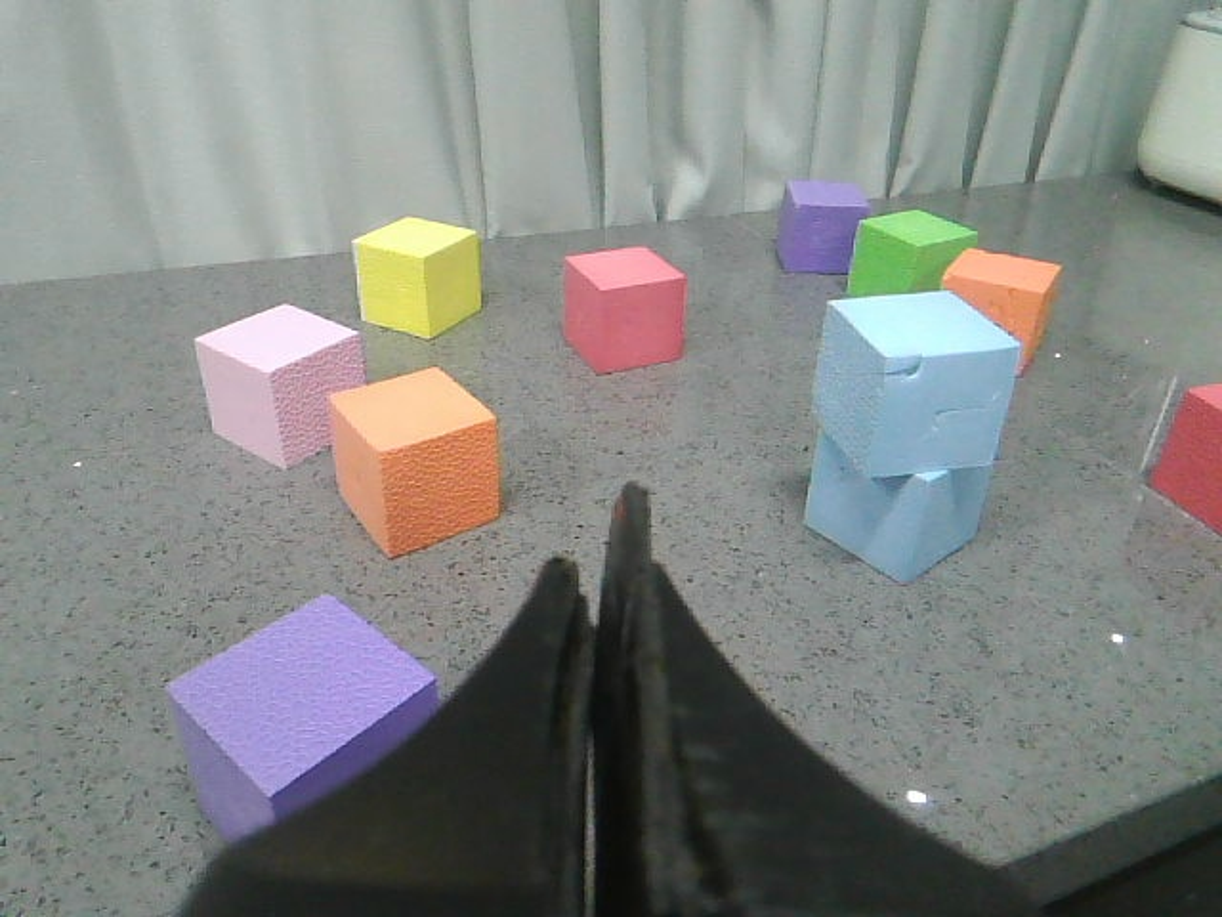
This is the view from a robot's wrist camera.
> Copying the photo's arrangement of the purple foam cube @ (302, 705) and the plain blue block @ (902, 524) onto a shelf, which side would the purple foam cube @ (302, 705) occupy, left or right?
left
> Suppose the purple foam cube @ (302, 705) stays put and the pink cube @ (625, 297) gets nudged toward it. Seen from the camera, does the pink cube @ (625, 297) slide left or right?
left
> Facing the camera, which way do I nudge the plain blue block @ (902, 524) so it gets nearer the pink cube @ (625, 297), my right or left?
right
